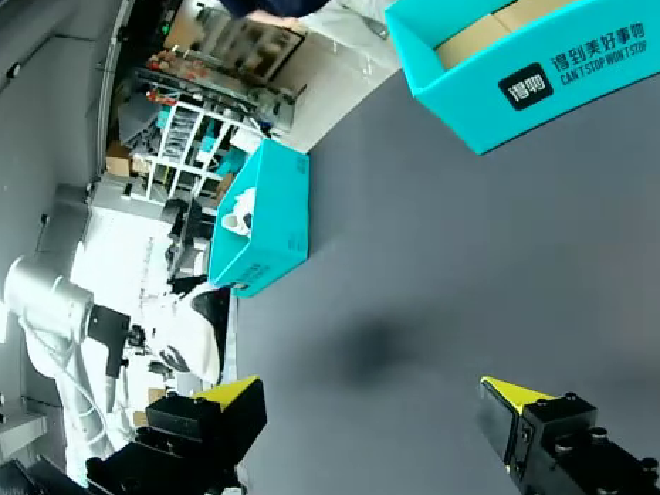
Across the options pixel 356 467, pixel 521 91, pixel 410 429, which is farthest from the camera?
pixel 356 467

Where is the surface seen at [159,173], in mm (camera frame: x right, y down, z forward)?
(-2772, -1223, 4155)

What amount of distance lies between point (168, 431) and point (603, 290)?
1.103 ft

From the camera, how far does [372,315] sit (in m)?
0.455

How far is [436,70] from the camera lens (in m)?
0.392

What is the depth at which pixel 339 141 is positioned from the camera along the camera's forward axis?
2.203 feet

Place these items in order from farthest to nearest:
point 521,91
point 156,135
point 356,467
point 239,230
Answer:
1. point 156,135
2. point 239,230
3. point 356,467
4. point 521,91

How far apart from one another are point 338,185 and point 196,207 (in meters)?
3.470

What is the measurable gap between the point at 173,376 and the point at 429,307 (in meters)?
4.264

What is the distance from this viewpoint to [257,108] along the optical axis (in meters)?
3.112

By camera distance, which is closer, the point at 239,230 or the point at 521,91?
the point at 521,91

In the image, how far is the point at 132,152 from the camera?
324.9cm

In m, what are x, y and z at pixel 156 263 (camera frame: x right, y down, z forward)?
(-2.618, 0.173, 3.941)

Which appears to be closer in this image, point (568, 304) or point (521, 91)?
point (568, 304)

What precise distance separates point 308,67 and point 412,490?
14.264 feet

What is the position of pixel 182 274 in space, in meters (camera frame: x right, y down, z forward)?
(-2.218, 0.352, 4.059)

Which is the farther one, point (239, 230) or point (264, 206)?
point (239, 230)

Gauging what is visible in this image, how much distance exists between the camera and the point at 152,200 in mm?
4335

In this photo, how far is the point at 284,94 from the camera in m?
3.441

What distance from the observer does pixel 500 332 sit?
281 millimetres

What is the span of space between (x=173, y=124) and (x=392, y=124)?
11.477 feet

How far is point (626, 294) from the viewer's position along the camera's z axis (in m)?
0.173

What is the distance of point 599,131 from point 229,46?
5.511m
